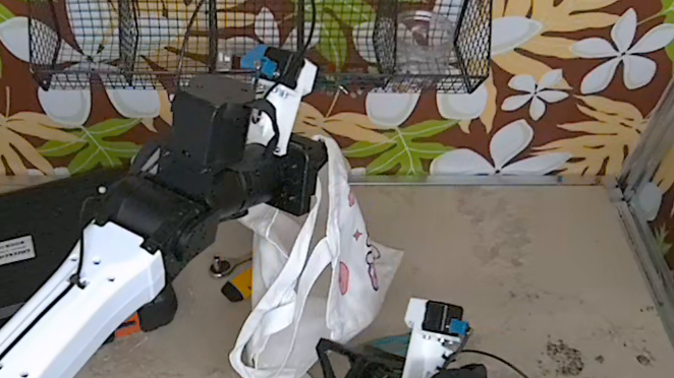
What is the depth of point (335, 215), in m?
0.79
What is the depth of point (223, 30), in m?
1.01
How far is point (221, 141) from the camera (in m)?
0.60
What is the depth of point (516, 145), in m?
1.22
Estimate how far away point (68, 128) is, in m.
1.20
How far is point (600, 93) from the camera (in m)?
1.14
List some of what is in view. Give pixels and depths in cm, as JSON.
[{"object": "black wire basket", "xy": [355, 9], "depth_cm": 99.3}]
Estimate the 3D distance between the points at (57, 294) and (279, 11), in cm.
62.9
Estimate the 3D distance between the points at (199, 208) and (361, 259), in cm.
33.3
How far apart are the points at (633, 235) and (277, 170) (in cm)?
78.8
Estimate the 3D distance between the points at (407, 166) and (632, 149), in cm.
36.5
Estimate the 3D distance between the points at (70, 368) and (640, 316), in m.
0.89
